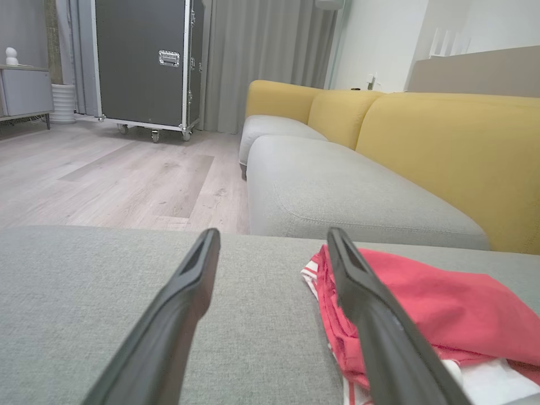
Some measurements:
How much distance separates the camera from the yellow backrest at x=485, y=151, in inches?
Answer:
30.3 in
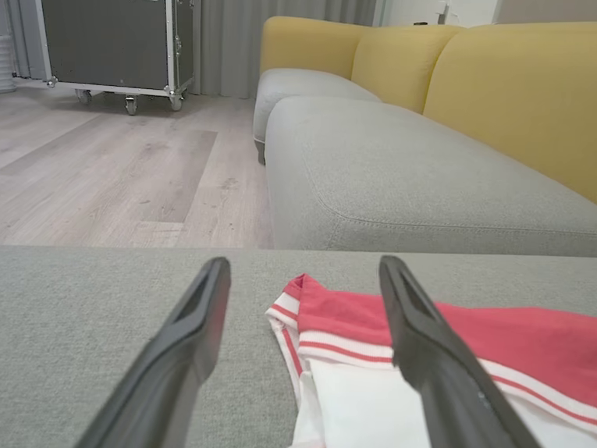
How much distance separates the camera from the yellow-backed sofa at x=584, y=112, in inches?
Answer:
31.0 in
